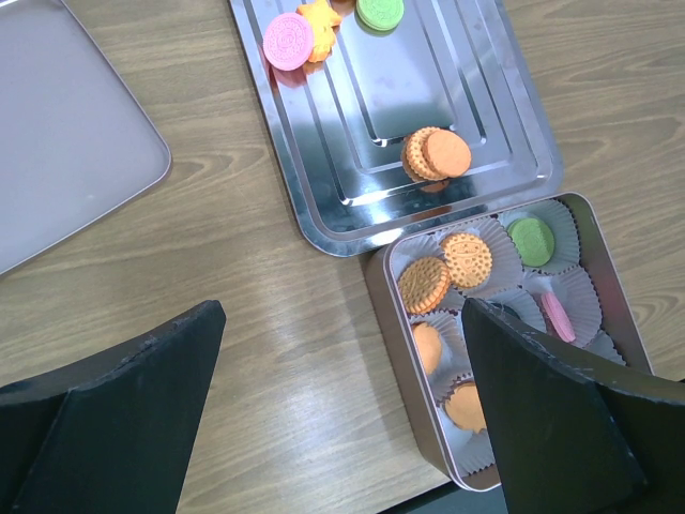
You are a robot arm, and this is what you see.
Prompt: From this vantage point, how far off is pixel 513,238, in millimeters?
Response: Approximately 373 millimeters.

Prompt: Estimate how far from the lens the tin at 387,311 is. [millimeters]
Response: The depth is 316 millimeters.

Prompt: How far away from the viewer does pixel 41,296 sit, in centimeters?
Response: The camera is 29.5 centimeters from pixel 41,296.

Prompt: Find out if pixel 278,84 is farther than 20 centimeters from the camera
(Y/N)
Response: Y.

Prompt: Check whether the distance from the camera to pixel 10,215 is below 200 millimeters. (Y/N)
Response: N.

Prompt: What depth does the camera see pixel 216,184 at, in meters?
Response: That's 0.334 meters.

